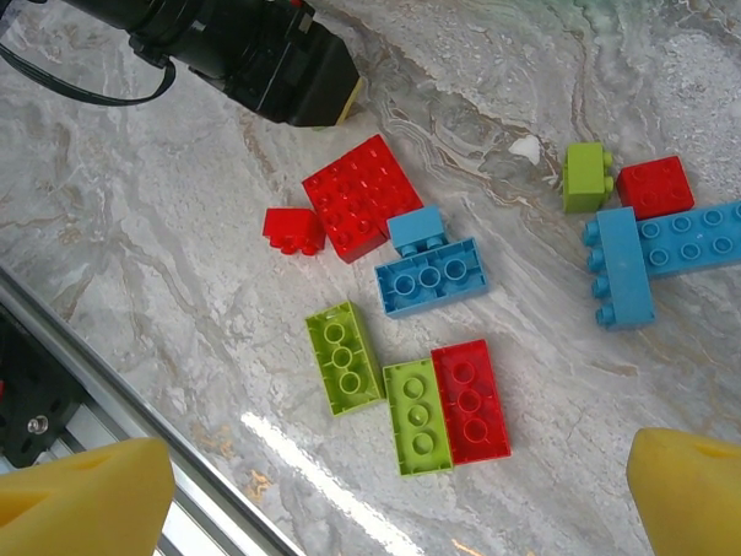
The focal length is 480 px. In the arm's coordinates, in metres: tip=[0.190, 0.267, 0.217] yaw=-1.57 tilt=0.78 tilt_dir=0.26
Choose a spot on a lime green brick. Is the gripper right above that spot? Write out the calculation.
Lime green brick: pixel (347, 361)
Spot straight below the gripper: (483, 434)
Error right in the image ≈ -0.081 m
Error up in the image ≈ 0.045 m
Image right, in the arm's axes = (cos(yaw), sin(yaw)) = (cos(-1.57), sin(-1.57)) = (0.001, -1.000)
Image up, in the arm's axes = (-sin(yaw), cos(yaw)) = (1.000, 0.001)
Move = error right × image right + error up × image up = -0.081 × (0.001, -1.000) + 0.045 × (1.000, 0.001) = (0.045, 0.081) m
Target = tip + move = (0.190, 0.267) + (0.045, 0.081) = (0.235, 0.348) m
Distance to move = √(0.045² + 0.081²) = 0.093 m
Lined up (within 0.02 m)? 0.093 ≥ 0.02, so no
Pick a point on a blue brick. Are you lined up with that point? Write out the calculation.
Blue brick: pixel (443, 275)
Spot straight below the gripper: (483, 434)
Error right in the image ≈ -0.017 m
Error up in the image ≈ 0.093 m
Image right, in the arm's axes = (cos(yaw), sin(yaw)) = (cos(-1.57), sin(-1.57)) = (0.001, -1.000)
Image up, in the arm's axes = (-sin(yaw), cos(yaw)) = (1.000, 0.001)
Move = error right × image right + error up × image up = -0.017 × (0.001, -1.000) + 0.093 × (1.000, 0.001) = (0.093, 0.017) m
Target = tip + move = (0.190, 0.267) + (0.093, 0.017) = (0.283, 0.284) m
Distance to move = √(0.093² + 0.017²) = 0.095 m
Lined up (within 0.02 m)? 0.095 ≥ 0.02, so no
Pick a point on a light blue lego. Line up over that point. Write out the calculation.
Light blue lego: pixel (611, 235)
Spot straight below the gripper: (483, 434)
Error right in the image ≈ 0.078 m
Error up in the image ≈ 0.102 m
Image right, in the arm's axes = (cos(yaw), sin(yaw)) = (cos(-1.57), sin(-1.57)) = (0.001, -1.000)
Image up, in the arm's axes = (-sin(yaw), cos(yaw)) = (1.000, 0.001)
Move = error right × image right + error up × image up = 0.078 × (0.001, -1.000) + 0.102 × (1.000, 0.001) = (0.102, -0.078) m
Target = tip + move = (0.190, 0.267) + (0.102, -0.078) = (0.292, 0.189) m
Distance to move = √(0.102² + (-0.078)²) = 0.128 m
Lined up before the move (within 0.02 m)? 0.128 ≥ 0.02, so no
